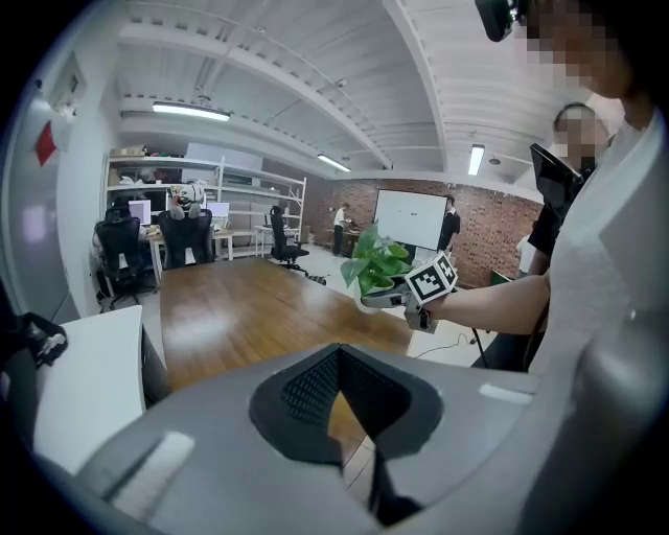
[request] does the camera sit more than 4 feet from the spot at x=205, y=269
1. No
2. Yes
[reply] 1.
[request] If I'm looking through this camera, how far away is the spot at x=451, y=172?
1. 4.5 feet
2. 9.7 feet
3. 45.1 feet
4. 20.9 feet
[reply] 2.
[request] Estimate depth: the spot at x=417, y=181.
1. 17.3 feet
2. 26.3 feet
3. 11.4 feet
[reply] 3.
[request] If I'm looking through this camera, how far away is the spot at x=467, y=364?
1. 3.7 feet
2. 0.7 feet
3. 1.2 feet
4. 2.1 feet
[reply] 1.
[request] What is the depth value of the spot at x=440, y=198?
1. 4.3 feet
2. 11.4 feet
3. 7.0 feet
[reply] 3.
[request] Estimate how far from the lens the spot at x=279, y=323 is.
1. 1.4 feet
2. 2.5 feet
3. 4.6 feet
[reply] 1.
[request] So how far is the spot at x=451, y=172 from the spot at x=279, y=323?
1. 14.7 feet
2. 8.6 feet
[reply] 1.
